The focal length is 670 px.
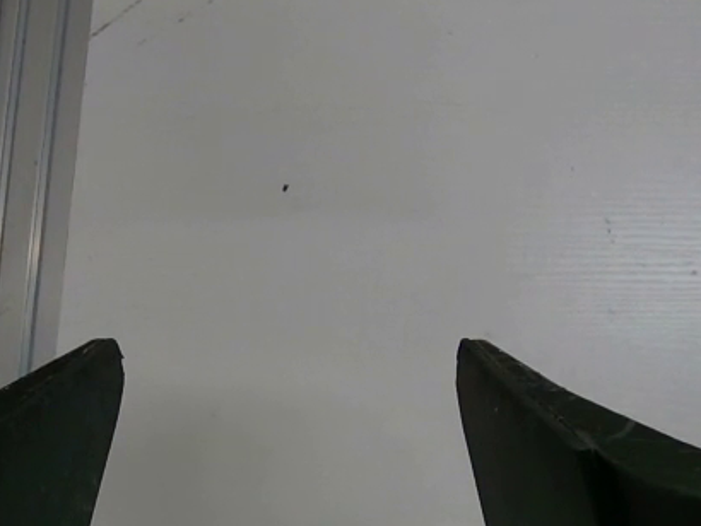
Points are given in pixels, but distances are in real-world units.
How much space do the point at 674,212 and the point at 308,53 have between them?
0.702 ft

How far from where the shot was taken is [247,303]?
37.3 cm

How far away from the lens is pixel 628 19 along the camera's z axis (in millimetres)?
363

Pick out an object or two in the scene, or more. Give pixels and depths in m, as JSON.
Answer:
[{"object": "table", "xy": [441, 120], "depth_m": 0.370}]

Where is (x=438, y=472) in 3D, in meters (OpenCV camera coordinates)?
(0.045, 0.109, 0.347)

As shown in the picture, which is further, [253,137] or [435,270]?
[253,137]

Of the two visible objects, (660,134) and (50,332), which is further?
(50,332)

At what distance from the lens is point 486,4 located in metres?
0.375

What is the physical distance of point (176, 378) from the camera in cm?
37.4

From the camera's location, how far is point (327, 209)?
0.373 meters

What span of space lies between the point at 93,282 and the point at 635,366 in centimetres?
30.1

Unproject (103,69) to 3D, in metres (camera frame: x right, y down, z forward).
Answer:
(-0.152, -0.119, 0.405)

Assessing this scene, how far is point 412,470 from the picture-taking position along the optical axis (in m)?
0.349

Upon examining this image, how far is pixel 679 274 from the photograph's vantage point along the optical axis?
1.125 feet

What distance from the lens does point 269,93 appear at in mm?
387

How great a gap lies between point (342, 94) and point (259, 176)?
0.217 ft

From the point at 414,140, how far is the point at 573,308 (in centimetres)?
12.2

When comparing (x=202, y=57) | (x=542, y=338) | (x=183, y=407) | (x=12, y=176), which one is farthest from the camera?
(x=12, y=176)
